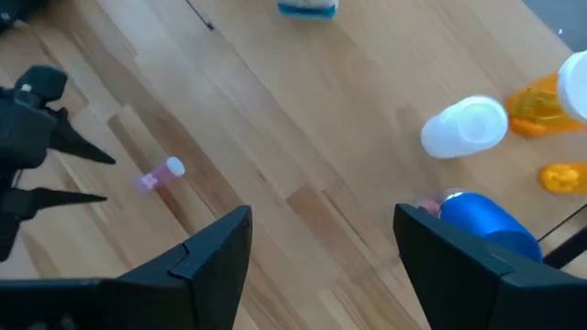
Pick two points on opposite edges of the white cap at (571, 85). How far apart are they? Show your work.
True size ~ 3.4 cm
Endpoints: (571, 56), (571, 116)
Size in pixels = 116 - 56 = 60 px
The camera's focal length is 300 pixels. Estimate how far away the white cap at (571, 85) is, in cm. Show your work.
Depth = focal length * true size / size in pixels = 300 * 3.4 / 60 = 17.0 cm
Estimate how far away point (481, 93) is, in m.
0.228
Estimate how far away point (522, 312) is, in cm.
5.3
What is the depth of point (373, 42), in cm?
24.0
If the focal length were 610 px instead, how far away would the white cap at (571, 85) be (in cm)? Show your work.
Depth = focal length * true size / size in pixels = 610 * 3.4 / 60 = 34.6 cm
